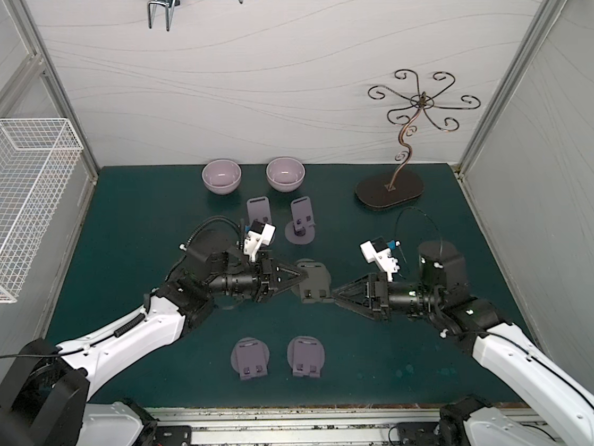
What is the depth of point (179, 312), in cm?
58.7
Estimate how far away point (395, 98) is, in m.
0.969
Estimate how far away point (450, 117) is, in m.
0.881
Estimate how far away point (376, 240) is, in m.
0.739
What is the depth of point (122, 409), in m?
0.635
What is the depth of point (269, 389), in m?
0.829
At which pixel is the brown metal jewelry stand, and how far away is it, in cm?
(389, 190), 117.2 cm
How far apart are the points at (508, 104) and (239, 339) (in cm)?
94.6
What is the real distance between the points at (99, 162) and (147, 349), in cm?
86.5
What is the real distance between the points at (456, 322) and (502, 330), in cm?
6.0
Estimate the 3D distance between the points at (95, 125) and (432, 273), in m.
0.987
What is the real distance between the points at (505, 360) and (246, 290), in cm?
39.3
